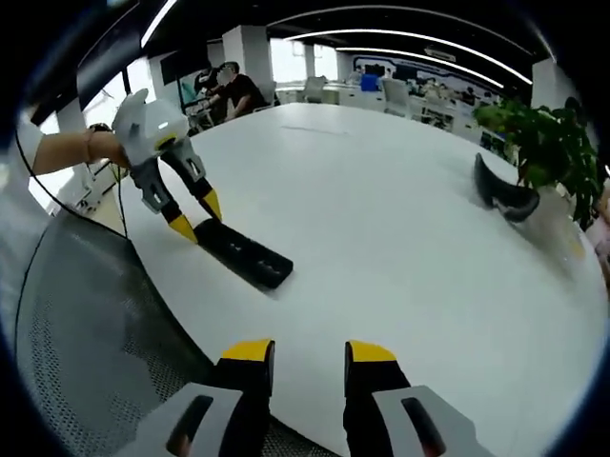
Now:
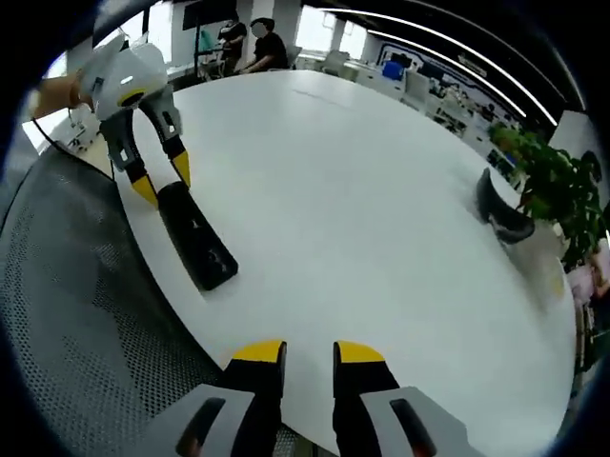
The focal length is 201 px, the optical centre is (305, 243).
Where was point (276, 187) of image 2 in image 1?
[285, 221]
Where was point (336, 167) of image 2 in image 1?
[336, 191]
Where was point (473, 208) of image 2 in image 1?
[475, 198]
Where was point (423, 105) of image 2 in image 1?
[406, 108]
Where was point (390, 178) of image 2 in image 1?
[388, 190]
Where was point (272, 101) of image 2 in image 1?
[265, 141]
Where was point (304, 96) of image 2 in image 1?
[294, 130]
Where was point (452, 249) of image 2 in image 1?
[461, 241]
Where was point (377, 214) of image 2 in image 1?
[382, 226]
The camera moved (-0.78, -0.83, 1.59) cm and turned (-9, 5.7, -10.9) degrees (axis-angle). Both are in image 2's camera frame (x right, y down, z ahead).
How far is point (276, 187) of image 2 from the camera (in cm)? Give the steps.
Same point in image 1: (285, 221)
Lens distortion: small
Without the rotation = (285, 221) rotated by (9, -5.7, 10.9) degrees = (272, 182)
Disparity in y = 182 - 187 = -5 px, too small to triangulate
Depth by eye ≈ 23.9 cm
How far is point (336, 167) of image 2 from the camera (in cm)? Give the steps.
Same point in image 1: (336, 191)
Lens distortion: small
Without the rotation = (336, 191) rotated by (9, -5.7, 10.9) degrees = (330, 162)
Disparity in x = 330 - 336 = -6 px, too small to triangulate
Depth by eye ≈ 28.2 cm
